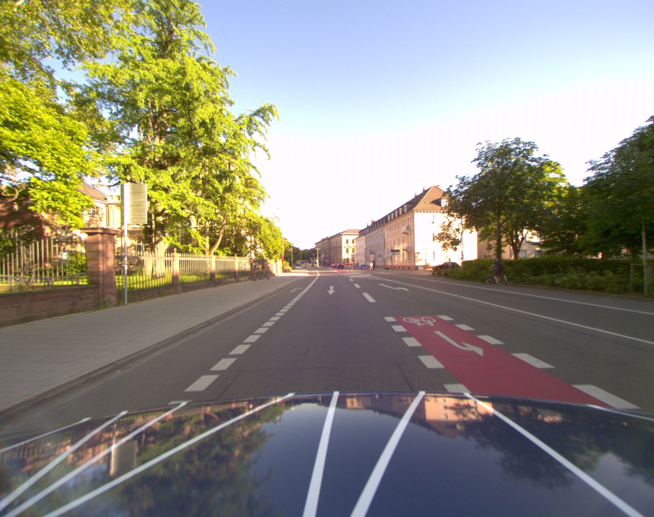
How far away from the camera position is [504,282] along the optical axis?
15.1m

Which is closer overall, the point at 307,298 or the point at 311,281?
the point at 307,298

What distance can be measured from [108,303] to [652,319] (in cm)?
1664

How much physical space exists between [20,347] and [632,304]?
720 inches

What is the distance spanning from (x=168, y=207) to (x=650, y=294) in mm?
21571

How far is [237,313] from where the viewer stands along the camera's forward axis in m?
9.02

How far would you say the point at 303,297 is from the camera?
1298cm

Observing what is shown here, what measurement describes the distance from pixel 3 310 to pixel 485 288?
19309 millimetres

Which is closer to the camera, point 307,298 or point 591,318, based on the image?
point 591,318

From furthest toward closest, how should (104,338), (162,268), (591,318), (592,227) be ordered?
1. (592,227)
2. (162,268)
3. (591,318)
4. (104,338)

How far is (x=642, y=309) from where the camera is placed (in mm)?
8113

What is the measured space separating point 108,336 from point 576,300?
1605cm

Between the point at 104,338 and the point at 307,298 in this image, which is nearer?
the point at 104,338

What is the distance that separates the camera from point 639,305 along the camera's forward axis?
9.00 meters

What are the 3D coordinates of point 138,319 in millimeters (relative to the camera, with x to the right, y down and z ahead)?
(-5742, 1867, 7954)

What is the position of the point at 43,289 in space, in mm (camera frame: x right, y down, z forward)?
(-9631, 1078, 9016)

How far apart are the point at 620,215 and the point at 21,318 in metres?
20.6

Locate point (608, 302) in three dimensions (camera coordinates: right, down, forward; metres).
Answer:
(11.12, 1.76, 9.52)

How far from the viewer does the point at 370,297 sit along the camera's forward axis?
12.0m

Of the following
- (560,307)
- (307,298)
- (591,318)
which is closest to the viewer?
(591,318)

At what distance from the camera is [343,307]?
9.61m

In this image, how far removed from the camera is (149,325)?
23.7 ft

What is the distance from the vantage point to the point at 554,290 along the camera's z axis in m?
13.0
